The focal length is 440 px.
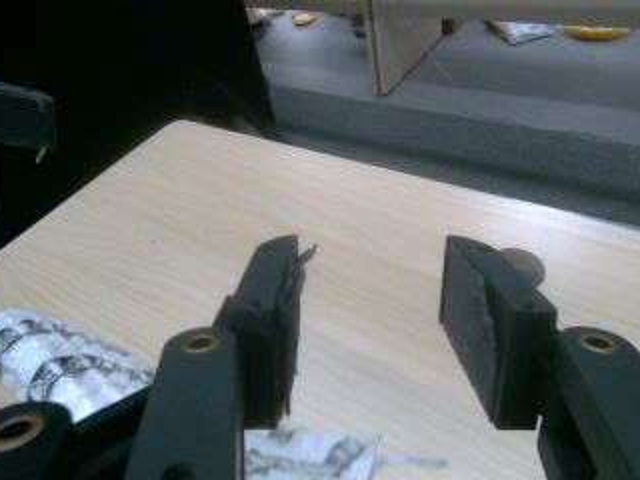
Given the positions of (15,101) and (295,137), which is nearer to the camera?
(15,101)

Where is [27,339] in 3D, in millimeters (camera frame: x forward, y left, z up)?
(167, 111, -38)

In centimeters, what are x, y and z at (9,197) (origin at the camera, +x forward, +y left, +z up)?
(107.7, 76.0, 10.5)

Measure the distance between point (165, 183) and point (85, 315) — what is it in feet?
0.655

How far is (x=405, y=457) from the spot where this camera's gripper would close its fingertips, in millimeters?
232

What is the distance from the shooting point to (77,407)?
0.131 meters

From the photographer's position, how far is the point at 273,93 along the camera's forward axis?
6.439 ft

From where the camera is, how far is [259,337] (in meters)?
0.064

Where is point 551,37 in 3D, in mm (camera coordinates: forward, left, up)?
(1823, -990, 870)

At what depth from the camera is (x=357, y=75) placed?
1.916m

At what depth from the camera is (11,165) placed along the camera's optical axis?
1.063 meters

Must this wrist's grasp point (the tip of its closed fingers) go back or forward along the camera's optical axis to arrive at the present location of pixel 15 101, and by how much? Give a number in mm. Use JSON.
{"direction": "forward", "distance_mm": 72}

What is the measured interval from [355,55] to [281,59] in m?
0.390

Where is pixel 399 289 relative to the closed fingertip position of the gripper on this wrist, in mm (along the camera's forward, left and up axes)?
(272, -58, -37)

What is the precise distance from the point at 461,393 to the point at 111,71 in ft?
4.265

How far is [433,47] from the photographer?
195.8 centimetres

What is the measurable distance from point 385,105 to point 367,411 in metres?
1.545

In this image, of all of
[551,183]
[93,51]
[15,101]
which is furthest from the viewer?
[551,183]

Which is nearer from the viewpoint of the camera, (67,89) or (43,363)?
(43,363)

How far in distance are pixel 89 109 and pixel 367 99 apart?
1016 mm

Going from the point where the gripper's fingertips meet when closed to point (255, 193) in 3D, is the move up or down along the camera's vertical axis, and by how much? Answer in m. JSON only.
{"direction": "up", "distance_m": 0.062}

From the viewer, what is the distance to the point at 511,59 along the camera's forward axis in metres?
1.766

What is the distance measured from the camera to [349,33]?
2.223 metres

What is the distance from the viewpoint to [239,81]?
4.815ft

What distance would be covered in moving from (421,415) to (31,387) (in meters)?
0.244

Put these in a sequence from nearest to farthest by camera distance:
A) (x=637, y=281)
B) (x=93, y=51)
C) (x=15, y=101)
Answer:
(x=15, y=101) < (x=637, y=281) < (x=93, y=51)

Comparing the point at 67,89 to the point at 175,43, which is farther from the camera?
the point at 175,43
